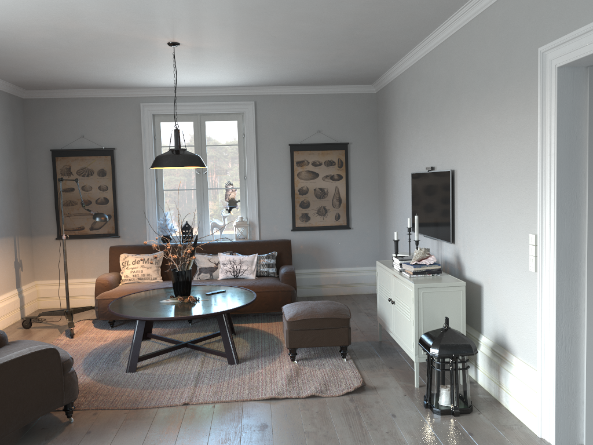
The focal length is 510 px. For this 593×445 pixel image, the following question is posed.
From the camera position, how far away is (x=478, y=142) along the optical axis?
3.72 meters

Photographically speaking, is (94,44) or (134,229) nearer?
(94,44)

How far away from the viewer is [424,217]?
4.85m

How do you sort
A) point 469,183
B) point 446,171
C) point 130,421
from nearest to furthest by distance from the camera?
point 130,421 < point 469,183 < point 446,171

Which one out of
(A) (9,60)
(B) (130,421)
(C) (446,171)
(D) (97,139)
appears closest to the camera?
(B) (130,421)

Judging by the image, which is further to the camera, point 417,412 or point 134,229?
point 134,229

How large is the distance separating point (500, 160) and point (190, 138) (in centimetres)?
427

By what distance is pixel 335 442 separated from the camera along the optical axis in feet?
9.70

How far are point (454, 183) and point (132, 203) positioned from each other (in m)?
4.15

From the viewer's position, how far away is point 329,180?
6.72m

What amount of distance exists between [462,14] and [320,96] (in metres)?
3.02

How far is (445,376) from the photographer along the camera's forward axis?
3.27 metres

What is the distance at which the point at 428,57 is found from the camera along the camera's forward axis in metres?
4.71

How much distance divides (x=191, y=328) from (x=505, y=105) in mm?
3737

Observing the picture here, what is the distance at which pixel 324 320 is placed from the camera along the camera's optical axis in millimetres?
4194

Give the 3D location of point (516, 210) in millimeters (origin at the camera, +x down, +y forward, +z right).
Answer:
(-57, 3210, 1374)

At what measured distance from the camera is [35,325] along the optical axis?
5.74 m

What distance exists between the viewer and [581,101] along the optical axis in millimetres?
2729

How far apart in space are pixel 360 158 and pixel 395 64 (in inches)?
61.6

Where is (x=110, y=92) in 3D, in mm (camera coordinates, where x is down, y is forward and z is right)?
(-1586, 6431, -2324)

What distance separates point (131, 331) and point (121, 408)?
76.8 inches

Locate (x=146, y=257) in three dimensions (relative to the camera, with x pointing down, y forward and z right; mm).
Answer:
(439, 5875, -1719)

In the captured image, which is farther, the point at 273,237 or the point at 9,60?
the point at 273,237
